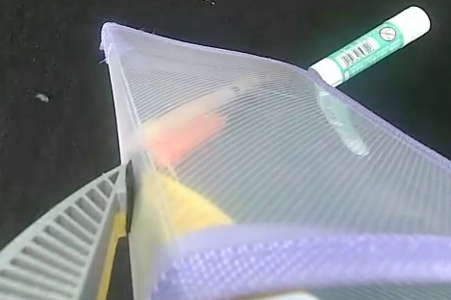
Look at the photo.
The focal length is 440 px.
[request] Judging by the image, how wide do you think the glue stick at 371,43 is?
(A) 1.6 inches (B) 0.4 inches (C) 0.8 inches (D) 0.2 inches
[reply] (C)
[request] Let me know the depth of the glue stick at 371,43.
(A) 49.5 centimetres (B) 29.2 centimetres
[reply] (B)
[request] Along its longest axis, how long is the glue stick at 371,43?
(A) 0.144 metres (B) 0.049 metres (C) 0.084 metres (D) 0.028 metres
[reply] (C)
